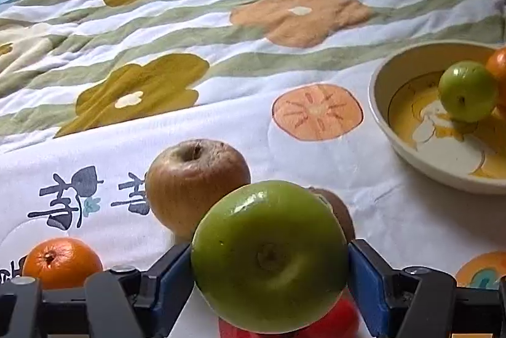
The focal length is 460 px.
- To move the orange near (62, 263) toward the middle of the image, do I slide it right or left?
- right
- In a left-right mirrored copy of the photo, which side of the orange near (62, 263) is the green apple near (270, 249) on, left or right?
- left
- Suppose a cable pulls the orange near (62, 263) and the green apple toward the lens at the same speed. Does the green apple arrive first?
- yes
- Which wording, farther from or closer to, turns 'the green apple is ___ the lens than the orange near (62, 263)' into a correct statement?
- closer to
